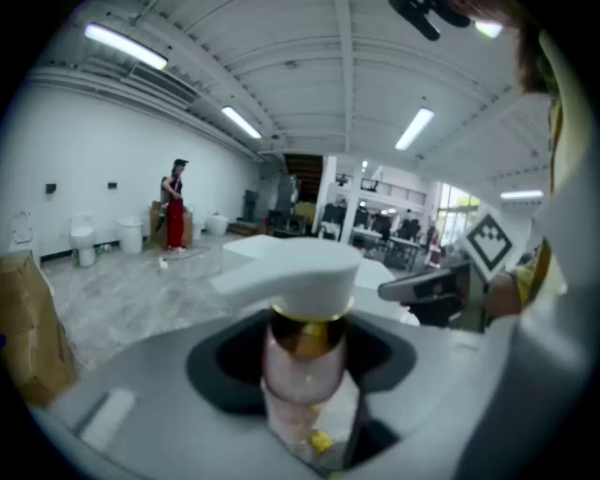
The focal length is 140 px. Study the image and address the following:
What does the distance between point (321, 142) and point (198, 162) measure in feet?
10.19

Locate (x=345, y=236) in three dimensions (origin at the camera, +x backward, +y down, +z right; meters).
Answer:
(-3.540, -0.105, 1.133)

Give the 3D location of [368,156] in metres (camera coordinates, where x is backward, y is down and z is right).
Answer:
(-3.135, -2.193, 1.743)

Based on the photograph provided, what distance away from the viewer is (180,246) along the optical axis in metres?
1.95

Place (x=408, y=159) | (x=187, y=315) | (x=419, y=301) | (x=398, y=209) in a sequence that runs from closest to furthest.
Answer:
(x=419, y=301)
(x=187, y=315)
(x=408, y=159)
(x=398, y=209)

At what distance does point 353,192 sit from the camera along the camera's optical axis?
3389 millimetres

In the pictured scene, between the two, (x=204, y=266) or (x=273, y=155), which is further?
(x=273, y=155)

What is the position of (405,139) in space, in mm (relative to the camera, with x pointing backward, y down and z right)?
(-1729, -1688, 1725)

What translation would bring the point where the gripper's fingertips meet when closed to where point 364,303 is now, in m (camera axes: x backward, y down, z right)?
(-0.809, 0.396, 0.443)

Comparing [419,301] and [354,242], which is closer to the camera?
[419,301]

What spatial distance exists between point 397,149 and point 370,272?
10.738 ft

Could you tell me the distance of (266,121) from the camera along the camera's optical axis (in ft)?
7.95

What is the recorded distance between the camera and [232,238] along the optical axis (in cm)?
331.0

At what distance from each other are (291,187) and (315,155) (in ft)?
4.25

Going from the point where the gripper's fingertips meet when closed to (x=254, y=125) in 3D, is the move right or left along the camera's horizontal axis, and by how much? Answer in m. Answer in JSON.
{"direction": "left", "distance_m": 1.066}

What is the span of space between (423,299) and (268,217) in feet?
12.12

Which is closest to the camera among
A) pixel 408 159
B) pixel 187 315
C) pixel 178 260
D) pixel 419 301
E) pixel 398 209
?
pixel 419 301

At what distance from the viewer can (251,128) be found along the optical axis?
7.804 feet

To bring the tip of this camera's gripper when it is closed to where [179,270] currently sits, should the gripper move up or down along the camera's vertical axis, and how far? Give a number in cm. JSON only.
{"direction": "down", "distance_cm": 32.1}

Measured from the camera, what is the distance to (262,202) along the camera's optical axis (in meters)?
5.49

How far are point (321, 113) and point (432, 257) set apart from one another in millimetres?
4710

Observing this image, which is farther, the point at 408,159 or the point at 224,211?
the point at 224,211

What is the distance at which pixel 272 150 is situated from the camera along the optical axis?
371.7 cm

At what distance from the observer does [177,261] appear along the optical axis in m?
1.64

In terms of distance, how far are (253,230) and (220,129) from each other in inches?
115.59

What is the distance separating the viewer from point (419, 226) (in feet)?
10.92

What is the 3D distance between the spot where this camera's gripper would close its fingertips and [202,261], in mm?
2303
